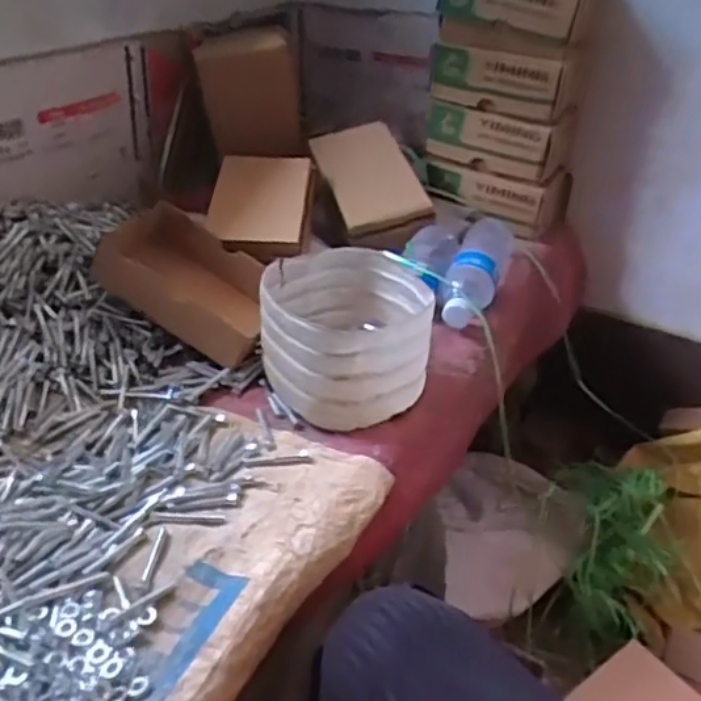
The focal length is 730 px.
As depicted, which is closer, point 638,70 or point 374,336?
point 374,336

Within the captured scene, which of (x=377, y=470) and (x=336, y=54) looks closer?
(x=377, y=470)

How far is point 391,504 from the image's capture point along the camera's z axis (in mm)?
668

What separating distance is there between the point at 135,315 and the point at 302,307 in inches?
7.39

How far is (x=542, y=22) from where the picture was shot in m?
0.979

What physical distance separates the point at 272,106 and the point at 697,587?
93.7 cm

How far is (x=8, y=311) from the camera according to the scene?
787 millimetres

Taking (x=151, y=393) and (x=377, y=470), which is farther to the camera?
(x=151, y=393)

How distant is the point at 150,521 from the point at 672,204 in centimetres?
102.6

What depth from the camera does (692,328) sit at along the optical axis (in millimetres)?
1231

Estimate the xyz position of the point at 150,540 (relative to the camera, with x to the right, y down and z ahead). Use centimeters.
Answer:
(-15.9, 15.1, 58.2)

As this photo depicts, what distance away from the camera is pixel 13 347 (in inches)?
29.84

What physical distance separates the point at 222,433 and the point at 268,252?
25.8 centimetres

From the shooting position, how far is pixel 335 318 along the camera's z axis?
83.3 centimetres

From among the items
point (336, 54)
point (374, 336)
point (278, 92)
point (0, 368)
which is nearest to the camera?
point (374, 336)

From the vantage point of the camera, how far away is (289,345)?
0.686 m

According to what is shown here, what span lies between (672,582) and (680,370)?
1.209ft

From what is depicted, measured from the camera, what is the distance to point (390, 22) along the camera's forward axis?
1296 mm

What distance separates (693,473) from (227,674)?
0.920 metres

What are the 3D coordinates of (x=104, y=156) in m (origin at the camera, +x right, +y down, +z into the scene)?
(-0.349, -0.274, 1.024)

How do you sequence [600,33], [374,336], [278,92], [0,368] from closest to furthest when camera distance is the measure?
[374,336]
[0,368]
[600,33]
[278,92]

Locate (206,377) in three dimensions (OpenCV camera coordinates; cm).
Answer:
(-15.1, 2.8, 76.5)

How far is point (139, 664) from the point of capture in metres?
0.490
